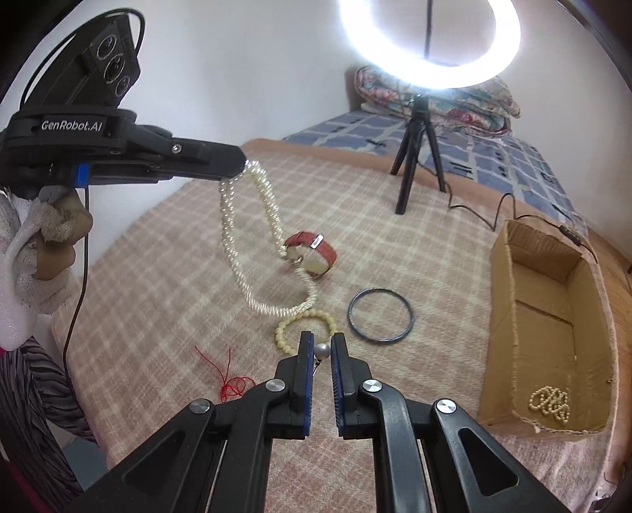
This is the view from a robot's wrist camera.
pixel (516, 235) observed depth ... 0.253 m
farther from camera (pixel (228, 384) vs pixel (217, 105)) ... Pixel (217, 105)
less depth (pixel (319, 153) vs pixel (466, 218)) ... Pixel (466, 218)
